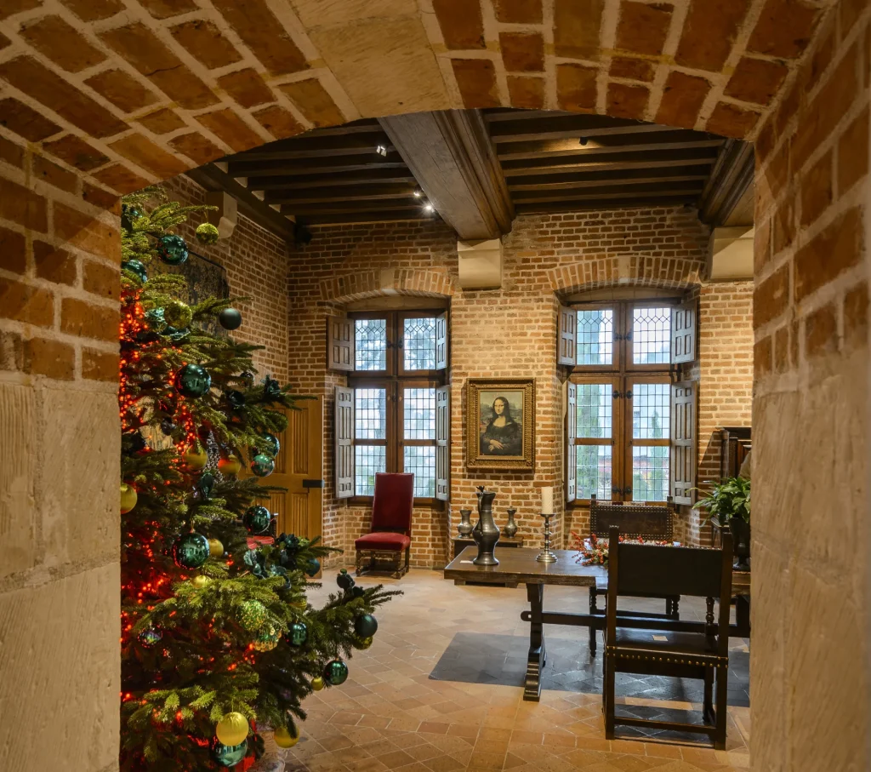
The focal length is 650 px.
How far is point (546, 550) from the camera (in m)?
4.328
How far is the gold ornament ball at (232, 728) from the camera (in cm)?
181.6
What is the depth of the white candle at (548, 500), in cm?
428.1
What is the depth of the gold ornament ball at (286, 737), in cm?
233.6
